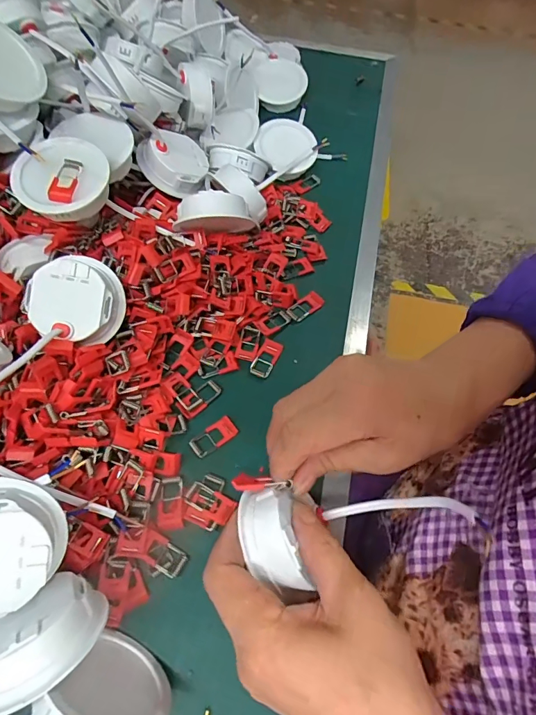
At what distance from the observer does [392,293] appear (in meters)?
1.408

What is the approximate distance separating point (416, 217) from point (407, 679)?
1655 mm

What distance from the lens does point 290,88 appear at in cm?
56.6

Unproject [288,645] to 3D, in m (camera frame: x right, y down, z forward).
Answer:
(0.009, 0.120, 0.175)

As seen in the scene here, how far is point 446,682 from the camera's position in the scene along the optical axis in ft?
0.820

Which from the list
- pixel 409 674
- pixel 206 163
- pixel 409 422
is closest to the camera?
pixel 409 674

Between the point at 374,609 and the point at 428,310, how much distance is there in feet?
4.312

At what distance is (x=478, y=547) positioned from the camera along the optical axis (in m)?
0.257

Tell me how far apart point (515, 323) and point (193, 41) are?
466 millimetres

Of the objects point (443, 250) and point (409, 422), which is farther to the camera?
point (443, 250)

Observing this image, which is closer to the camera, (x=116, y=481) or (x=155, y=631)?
(x=155, y=631)

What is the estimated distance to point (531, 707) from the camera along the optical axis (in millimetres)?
179

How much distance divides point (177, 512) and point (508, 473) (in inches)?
8.42

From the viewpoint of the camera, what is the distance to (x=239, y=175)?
0.382 metres

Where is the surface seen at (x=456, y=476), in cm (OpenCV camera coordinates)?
(13.7, 8.7, 30.5)

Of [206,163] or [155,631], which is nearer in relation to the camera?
[155,631]

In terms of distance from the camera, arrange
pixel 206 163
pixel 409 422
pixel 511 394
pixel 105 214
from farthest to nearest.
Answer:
pixel 206 163
pixel 105 214
pixel 511 394
pixel 409 422

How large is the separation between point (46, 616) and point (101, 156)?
0.313 metres

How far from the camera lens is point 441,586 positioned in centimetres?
26.6

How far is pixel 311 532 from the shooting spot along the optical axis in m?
0.221

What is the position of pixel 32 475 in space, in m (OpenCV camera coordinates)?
(-0.156, 0.078, 0.277)

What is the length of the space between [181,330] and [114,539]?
16.8 cm

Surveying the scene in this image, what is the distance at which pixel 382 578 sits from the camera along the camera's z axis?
0.313 m
